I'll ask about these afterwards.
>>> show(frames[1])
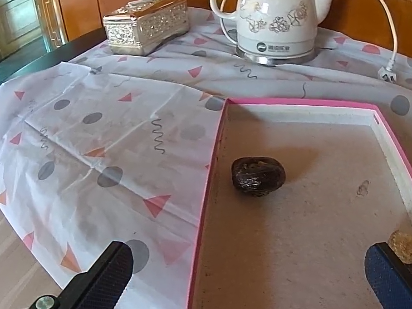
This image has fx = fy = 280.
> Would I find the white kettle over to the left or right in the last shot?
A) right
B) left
A)
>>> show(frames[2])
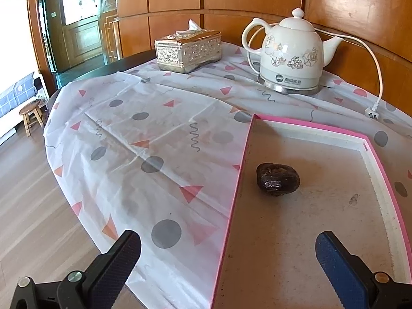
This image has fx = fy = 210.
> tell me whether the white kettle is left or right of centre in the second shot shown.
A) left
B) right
B)
